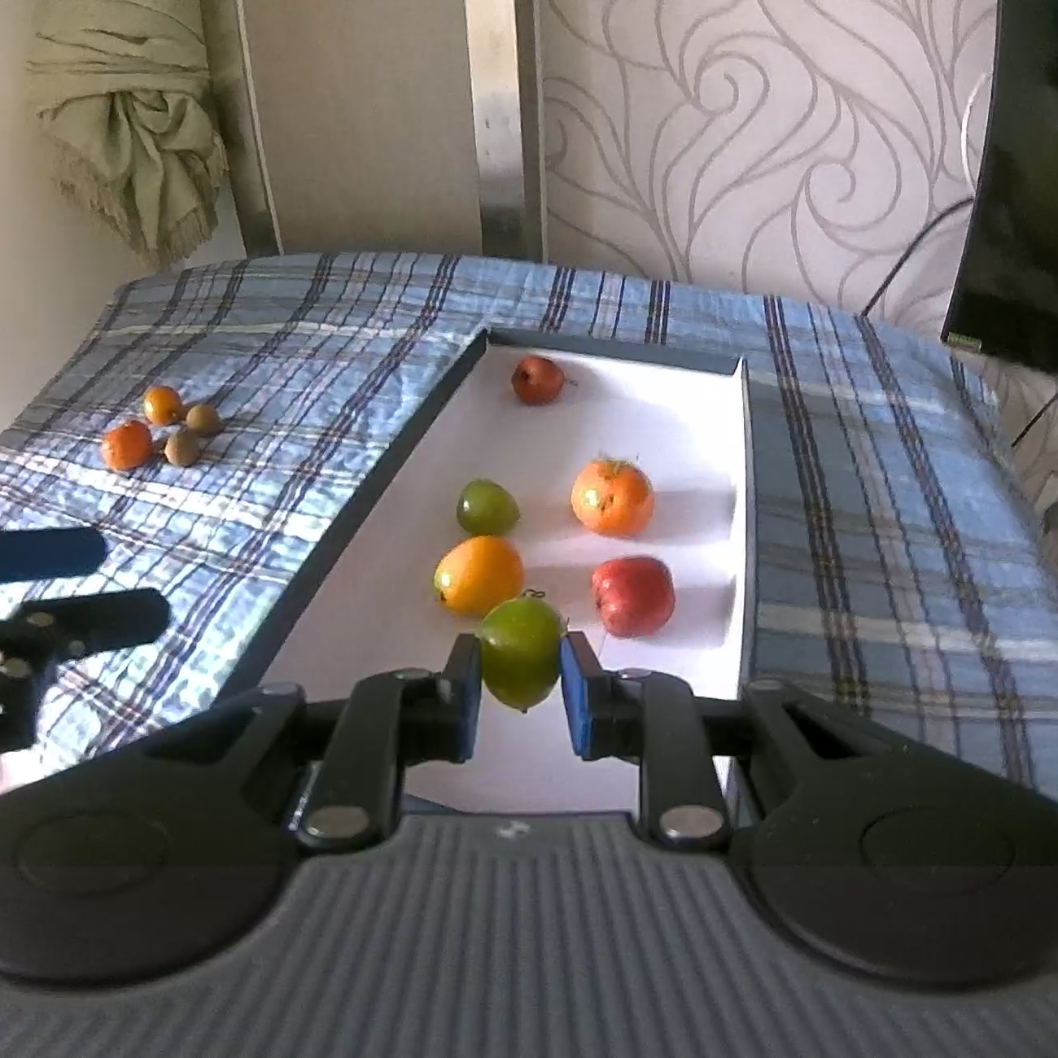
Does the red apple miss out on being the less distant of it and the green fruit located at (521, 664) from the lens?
Yes.

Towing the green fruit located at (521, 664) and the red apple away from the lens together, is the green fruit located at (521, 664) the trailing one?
Yes.

